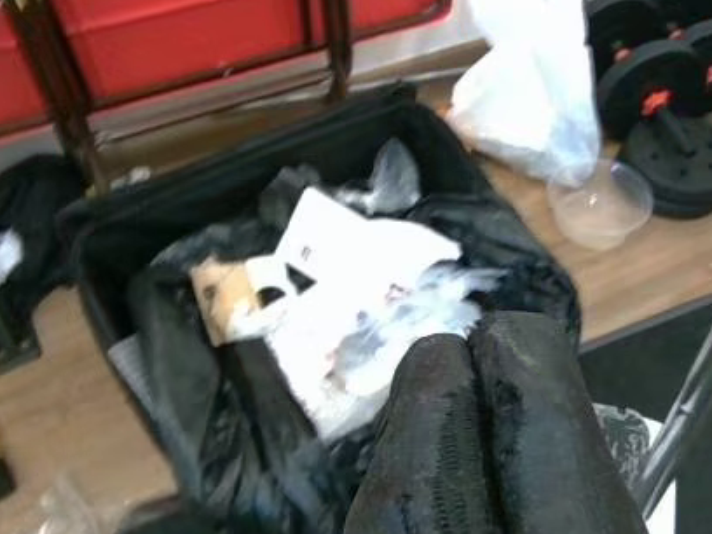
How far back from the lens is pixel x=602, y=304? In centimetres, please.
106.2 cm
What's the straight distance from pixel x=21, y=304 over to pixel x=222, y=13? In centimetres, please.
51.2 cm
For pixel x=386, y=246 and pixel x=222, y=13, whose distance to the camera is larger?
pixel x=222, y=13
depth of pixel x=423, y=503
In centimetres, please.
6.8 cm
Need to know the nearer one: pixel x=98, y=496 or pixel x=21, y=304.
pixel x=98, y=496
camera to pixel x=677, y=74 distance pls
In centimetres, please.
116.5 cm
